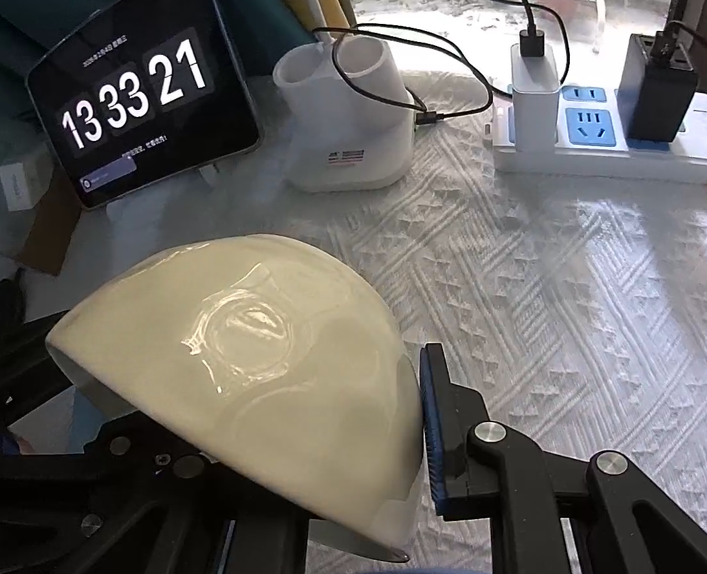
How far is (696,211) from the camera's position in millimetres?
194

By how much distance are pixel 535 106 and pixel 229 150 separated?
249 millimetres

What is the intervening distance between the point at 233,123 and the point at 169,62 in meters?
0.081

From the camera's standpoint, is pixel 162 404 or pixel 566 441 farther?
pixel 566 441

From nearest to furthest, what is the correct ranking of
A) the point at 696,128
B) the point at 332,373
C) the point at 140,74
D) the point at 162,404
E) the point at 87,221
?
the point at 162,404 < the point at 332,373 < the point at 696,128 < the point at 140,74 < the point at 87,221

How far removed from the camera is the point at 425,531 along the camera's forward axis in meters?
0.202

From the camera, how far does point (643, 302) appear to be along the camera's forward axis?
0.647ft

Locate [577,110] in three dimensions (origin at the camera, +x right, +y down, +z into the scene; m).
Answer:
(0.153, -0.120, 0.222)

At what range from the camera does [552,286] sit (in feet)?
0.728

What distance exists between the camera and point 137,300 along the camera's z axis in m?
0.076

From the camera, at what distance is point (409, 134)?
27.8 centimetres

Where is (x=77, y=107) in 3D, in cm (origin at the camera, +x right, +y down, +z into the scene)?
(-28.0, -16.6, 29.5)

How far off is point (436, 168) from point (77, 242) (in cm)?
40.8

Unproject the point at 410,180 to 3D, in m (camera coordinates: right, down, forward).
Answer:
(0.041, -0.077, 0.277)

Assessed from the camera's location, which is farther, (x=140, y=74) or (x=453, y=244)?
(x=140, y=74)

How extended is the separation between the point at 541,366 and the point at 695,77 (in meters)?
0.196

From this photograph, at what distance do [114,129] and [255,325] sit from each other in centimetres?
34.9

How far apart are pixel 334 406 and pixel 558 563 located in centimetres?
5.3

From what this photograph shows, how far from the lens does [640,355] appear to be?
0.622 ft

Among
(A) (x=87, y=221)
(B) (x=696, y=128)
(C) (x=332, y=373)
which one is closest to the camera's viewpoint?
(C) (x=332, y=373)

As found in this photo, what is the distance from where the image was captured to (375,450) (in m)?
0.083

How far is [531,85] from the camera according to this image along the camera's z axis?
18.0 centimetres

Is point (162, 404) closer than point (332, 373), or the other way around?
point (162, 404)
